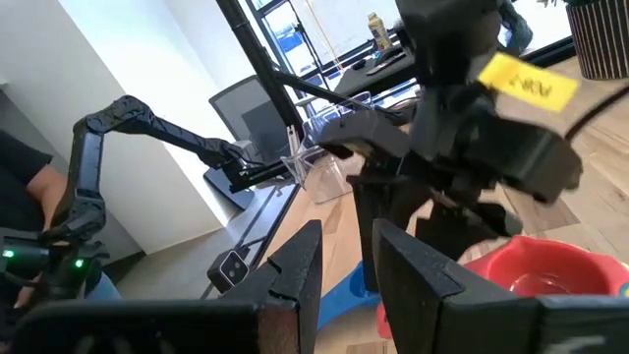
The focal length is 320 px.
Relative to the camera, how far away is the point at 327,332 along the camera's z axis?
31.8 centimetres

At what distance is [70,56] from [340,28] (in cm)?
248.5

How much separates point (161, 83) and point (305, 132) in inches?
112.83

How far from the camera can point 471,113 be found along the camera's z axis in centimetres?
21.4

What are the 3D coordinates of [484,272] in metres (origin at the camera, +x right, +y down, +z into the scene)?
(0.104, 0.060, 0.203)

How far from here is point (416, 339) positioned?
7.2 cm

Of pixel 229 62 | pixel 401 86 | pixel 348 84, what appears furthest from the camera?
pixel 229 62

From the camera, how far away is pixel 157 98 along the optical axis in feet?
9.935

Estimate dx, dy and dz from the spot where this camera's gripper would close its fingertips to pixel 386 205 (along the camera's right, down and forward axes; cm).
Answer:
(3.2, -0.1, 10.1)

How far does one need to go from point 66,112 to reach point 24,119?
0.489m

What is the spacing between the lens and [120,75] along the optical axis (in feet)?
9.226

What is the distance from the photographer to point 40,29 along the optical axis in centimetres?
267.6

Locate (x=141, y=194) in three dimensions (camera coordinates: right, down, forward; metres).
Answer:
(-1.847, 0.159, 3.248)

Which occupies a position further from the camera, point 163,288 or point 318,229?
point 163,288

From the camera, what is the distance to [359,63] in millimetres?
1442

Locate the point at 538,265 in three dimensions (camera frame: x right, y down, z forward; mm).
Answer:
(137, 55, 200)

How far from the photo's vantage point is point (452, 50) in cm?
20.3

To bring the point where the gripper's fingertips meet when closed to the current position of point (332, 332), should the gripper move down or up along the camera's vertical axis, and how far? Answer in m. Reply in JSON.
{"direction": "down", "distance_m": 0.134}

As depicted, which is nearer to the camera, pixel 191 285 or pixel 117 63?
pixel 191 285

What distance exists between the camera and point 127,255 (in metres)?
3.691

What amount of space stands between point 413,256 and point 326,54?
3.620m

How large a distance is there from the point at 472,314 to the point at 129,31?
11.996 ft

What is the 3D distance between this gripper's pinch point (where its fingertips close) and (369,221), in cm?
11.2

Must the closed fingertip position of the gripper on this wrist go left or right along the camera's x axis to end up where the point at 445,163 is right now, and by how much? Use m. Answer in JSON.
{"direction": "right", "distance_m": 0.072}

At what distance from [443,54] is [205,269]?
9.199 feet

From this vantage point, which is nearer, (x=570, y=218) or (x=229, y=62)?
(x=570, y=218)

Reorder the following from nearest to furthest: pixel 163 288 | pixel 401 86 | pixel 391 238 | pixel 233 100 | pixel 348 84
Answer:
1. pixel 391 238
2. pixel 401 86
3. pixel 348 84
4. pixel 233 100
5. pixel 163 288
